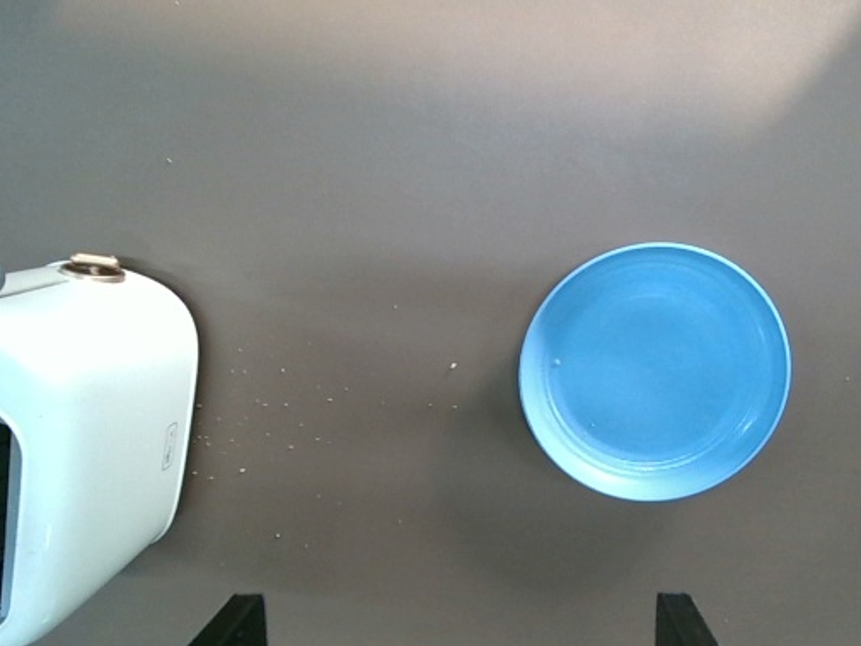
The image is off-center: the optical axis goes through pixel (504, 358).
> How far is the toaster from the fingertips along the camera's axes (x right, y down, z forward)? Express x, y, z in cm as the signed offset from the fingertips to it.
(-23.5, -6.4, 21.2)
